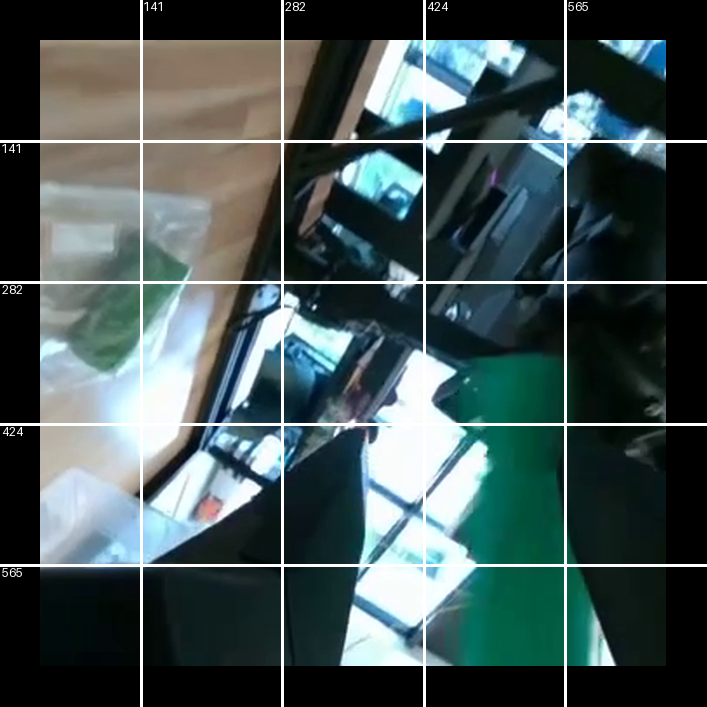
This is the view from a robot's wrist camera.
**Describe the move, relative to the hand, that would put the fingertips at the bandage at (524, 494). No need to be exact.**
2 cm to the right; 5 cm down; 6 cm forward.

